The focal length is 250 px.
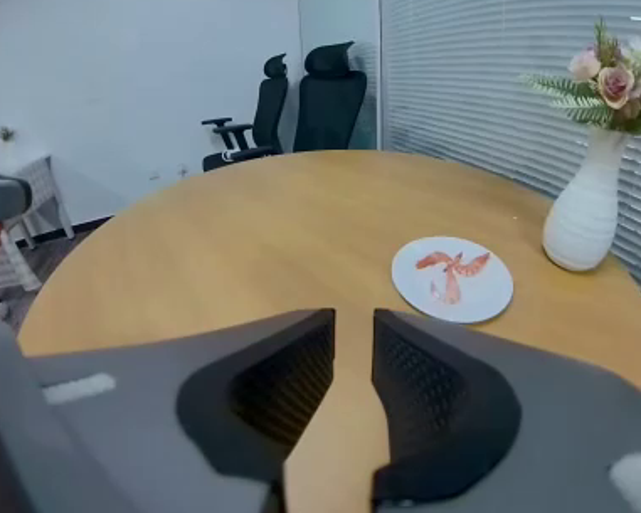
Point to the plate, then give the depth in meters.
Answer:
(485,303), 0.258 meters

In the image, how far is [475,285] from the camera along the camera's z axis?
285 millimetres

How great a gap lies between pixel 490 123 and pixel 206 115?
80.04 inches

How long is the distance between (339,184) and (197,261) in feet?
1.137

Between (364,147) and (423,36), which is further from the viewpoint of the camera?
(364,147)

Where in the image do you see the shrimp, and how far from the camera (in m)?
(450, 266), 0.314 m

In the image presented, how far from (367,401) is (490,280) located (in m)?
0.205

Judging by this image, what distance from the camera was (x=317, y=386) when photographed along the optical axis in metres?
0.102

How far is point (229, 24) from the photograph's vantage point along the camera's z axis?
4.500 feet

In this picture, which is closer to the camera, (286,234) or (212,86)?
(286,234)

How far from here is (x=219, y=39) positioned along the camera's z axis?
4.685 ft

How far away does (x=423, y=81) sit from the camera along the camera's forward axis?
25.94 inches

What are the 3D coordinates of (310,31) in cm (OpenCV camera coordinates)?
(-11.4, -146.5, 125.2)

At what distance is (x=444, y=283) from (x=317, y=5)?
172.3cm

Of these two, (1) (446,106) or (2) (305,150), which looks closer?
(1) (446,106)

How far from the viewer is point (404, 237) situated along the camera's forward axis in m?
0.386

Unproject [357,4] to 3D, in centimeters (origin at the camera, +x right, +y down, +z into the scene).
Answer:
(13.4, -109.3, 74.9)

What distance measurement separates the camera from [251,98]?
1.768 m

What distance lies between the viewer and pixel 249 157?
4.118 feet
